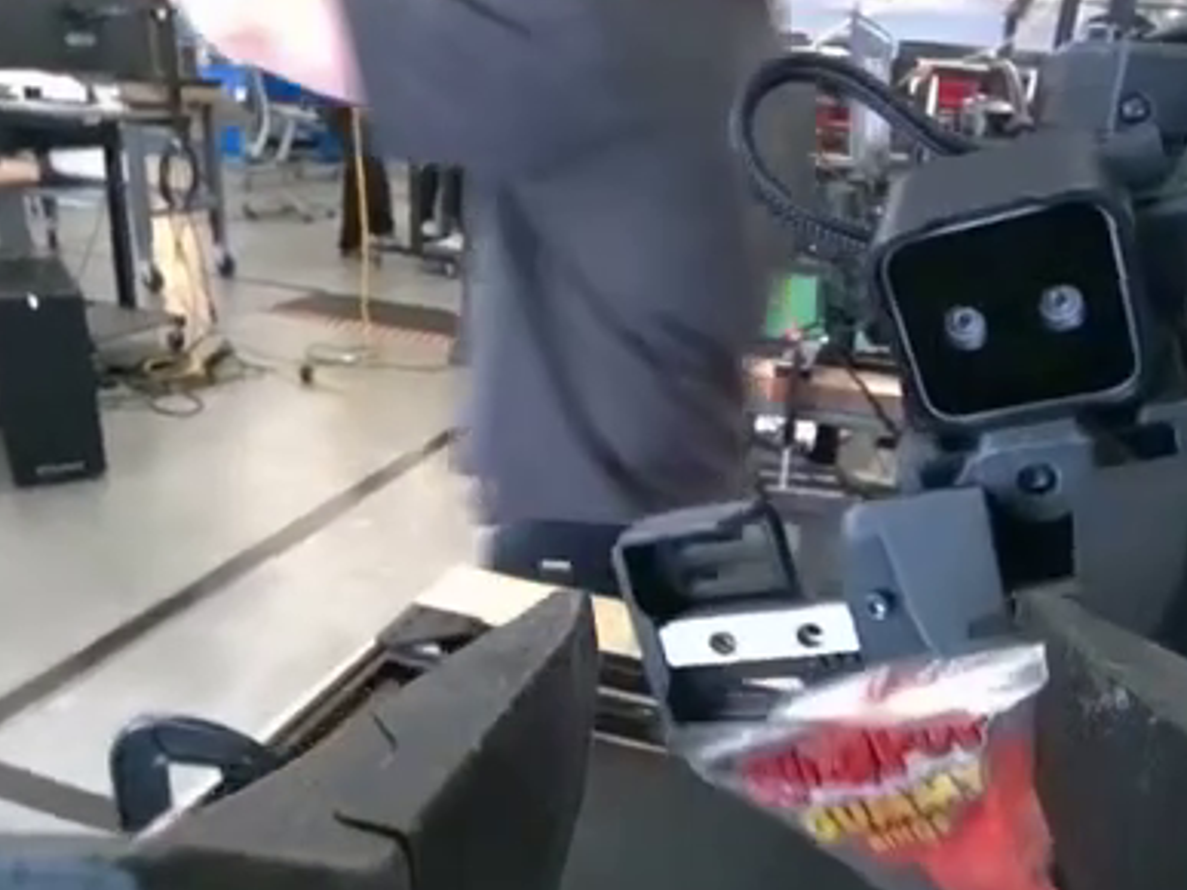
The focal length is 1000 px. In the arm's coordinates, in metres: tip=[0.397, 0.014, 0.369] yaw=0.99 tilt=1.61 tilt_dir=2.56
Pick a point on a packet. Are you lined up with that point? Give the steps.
Packet: pixel (884, 759)
Going straight down, the gripper lands at: (802, 746)
Gap right in the picture ≈ 0.009 m
Gap up in the picture ≈ -0.003 m
Picture right, in the arm's axes = (cos(yaw), sin(yaw)) = (cos(0.99), sin(0.99)) = (0.549, 0.836)
Picture up, in the arm's axes = (-sin(yaw), cos(yaw)) = (-0.836, 0.549)
Move = gap right × picture right + gap up × picture up = 0.009 × (0.549, 0.836) + (-0.003) × (-0.836, 0.549) = (0.007, 0.006) m
Goal = tip + move = (0.397, 0.014) + (0.007, 0.006) = (0.404, 0.020) m
Distance to move = √(0.007² + 0.006²) = 0.009 m
Lined up (within 0.02 m)? 0.009 < 0.02, so yes
